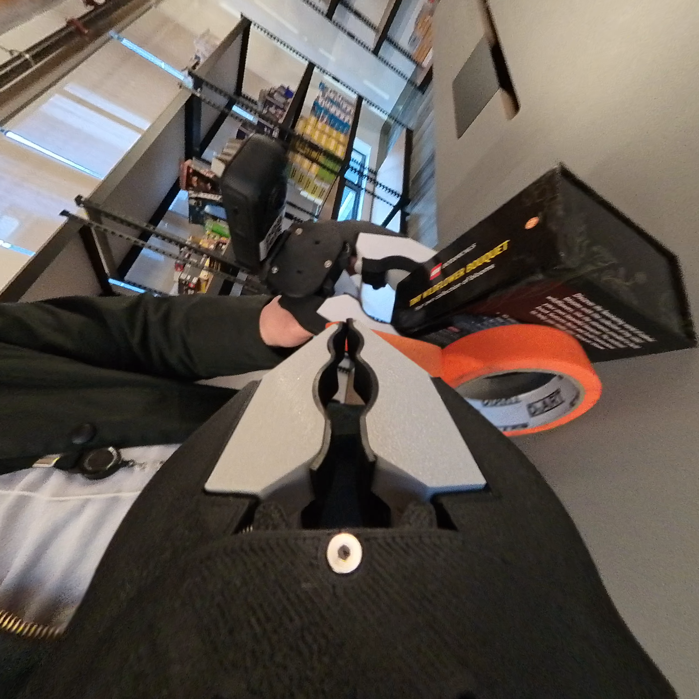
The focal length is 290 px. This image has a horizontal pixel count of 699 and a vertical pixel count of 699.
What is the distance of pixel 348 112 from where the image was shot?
2.758 m

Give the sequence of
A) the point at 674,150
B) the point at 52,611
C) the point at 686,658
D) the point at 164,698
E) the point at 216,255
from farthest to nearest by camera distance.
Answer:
the point at 216,255 → the point at 52,611 → the point at 674,150 → the point at 686,658 → the point at 164,698

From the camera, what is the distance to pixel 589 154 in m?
0.252

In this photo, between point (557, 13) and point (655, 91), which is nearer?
point (655, 91)

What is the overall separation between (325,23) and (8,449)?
15.593ft

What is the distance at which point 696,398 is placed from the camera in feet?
0.497

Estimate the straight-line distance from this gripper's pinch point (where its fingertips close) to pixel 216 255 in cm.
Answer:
167.2

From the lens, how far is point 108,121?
225.6cm

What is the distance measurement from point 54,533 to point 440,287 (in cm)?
35.8

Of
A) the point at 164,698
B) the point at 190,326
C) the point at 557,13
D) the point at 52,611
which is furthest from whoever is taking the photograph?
the point at 557,13

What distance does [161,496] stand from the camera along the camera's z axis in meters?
0.063

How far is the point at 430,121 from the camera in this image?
2766 mm

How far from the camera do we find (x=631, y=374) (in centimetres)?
17.8

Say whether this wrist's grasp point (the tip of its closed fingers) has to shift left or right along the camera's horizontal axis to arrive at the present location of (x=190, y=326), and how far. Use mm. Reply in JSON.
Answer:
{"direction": "left", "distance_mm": 192}

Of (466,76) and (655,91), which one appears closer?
(655,91)

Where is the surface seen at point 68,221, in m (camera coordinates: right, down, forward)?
(-1.222, -0.556, 1.278)

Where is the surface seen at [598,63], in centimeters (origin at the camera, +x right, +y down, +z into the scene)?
(27.3, -31.4, 32.2)

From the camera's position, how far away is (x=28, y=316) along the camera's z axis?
1.076 feet

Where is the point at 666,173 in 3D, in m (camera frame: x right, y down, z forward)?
(0.211, -0.117, 0.196)

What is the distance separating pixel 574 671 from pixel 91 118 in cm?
342.4

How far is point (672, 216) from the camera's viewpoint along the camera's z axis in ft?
0.605

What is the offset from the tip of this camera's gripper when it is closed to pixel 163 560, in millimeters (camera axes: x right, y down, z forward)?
(-32, 51, -101)

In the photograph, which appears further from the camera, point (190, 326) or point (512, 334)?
point (190, 326)

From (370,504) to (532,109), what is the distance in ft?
1.833

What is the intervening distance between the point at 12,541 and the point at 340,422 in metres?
0.317

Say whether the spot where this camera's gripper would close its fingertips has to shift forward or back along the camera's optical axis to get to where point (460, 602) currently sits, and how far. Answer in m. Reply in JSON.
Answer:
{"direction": "back", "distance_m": 0.109}

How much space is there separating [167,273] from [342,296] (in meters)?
2.243
